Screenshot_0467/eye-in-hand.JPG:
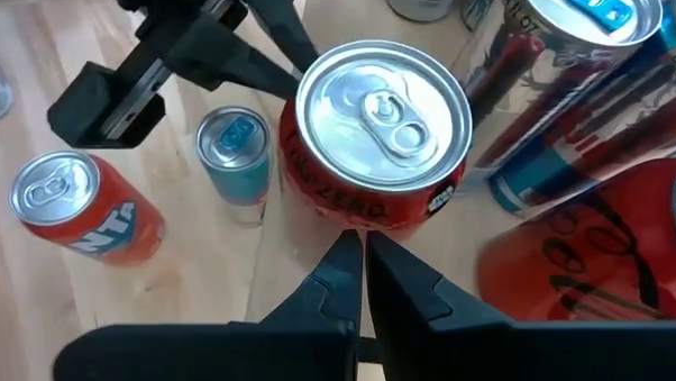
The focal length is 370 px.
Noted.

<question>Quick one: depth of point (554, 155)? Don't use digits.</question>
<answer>seven inches</answer>
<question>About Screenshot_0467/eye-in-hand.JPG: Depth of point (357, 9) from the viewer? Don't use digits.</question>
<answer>twelve inches</answer>
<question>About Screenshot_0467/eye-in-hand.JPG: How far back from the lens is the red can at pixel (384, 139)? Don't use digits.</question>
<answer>five inches</answer>
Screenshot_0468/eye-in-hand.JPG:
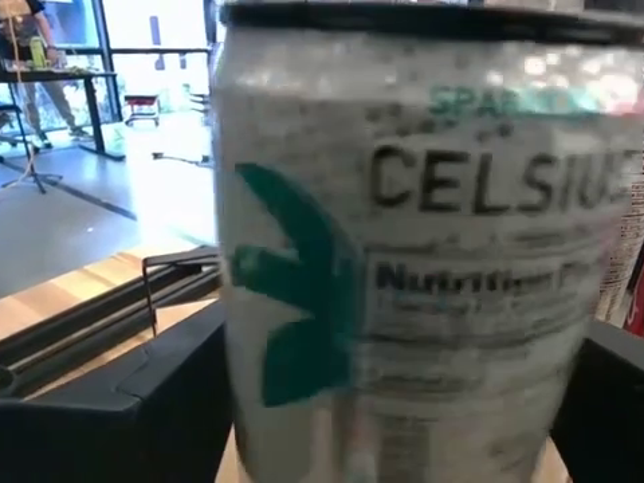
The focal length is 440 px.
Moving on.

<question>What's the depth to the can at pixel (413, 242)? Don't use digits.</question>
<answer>two inches</answer>
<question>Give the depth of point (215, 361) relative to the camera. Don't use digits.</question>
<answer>three inches</answer>
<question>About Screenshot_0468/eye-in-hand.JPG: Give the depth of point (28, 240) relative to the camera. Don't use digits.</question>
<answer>one hundred two inches</answer>
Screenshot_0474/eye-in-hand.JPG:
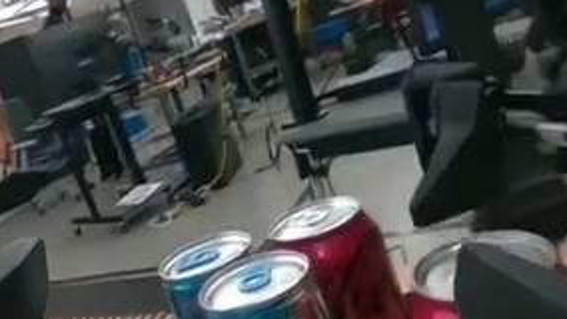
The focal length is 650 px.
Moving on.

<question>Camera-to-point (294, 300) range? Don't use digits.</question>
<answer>eleven inches</answer>
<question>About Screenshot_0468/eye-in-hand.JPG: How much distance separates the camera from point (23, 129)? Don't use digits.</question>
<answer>one hundred forty-six inches</answer>
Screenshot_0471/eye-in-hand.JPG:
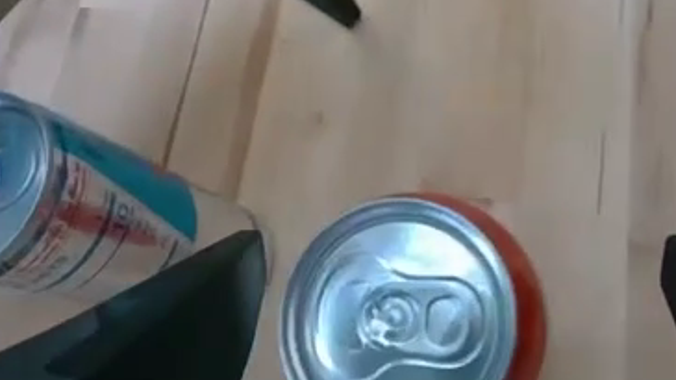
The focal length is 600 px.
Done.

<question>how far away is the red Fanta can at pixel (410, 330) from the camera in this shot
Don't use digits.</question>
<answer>five inches</answer>
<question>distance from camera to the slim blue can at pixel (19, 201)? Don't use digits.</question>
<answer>six inches</answer>
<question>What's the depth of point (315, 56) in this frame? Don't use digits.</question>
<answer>twelve inches</answer>
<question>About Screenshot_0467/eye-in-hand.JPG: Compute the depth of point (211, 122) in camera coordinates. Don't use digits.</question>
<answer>ten inches</answer>
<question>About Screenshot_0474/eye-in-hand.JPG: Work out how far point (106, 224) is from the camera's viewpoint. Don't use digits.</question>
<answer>one hundred seventy-four inches</answer>
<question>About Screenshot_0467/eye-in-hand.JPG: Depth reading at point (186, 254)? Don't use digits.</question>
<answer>fourteen inches</answer>
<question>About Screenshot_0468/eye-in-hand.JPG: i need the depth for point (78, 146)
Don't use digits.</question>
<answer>one hundred seventy-five inches</answer>
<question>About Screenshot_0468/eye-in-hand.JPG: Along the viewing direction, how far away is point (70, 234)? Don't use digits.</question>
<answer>one hundred five inches</answer>
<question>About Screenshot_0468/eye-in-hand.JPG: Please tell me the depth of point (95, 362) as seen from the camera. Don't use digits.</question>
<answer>seventeen inches</answer>
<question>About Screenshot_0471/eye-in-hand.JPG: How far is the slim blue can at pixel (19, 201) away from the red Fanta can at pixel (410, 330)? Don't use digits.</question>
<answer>four inches</answer>
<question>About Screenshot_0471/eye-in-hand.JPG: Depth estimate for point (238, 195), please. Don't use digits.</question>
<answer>twelve inches</answer>
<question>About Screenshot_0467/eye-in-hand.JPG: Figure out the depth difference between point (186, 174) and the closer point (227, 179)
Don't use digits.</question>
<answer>five inches</answer>
